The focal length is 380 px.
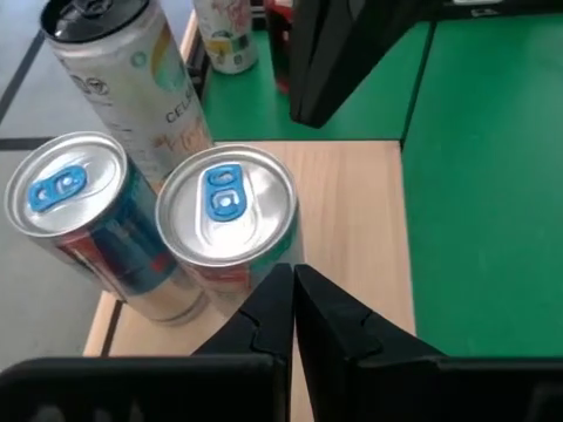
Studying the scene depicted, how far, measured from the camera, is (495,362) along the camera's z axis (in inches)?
1.43

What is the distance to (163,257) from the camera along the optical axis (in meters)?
0.18

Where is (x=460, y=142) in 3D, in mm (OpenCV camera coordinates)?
(168, -65, 369)

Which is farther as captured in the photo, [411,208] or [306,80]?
[411,208]

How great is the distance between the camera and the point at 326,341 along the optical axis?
0.07 metres

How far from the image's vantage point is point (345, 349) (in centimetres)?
6.2

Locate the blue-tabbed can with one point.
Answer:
[226, 211]

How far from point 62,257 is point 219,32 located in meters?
0.30

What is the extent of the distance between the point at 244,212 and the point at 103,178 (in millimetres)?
62

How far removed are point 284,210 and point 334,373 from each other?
71mm

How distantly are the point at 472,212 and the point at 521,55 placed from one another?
210 mm

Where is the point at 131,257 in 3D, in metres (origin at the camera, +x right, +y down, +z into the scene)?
(-0.068, 0.021, 0.166)

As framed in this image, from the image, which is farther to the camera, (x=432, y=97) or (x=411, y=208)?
(x=432, y=97)

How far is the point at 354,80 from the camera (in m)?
0.14

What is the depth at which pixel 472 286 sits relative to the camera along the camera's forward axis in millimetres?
299

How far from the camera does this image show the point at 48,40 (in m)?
0.17

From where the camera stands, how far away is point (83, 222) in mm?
141

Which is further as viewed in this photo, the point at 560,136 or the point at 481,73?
the point at 481,73
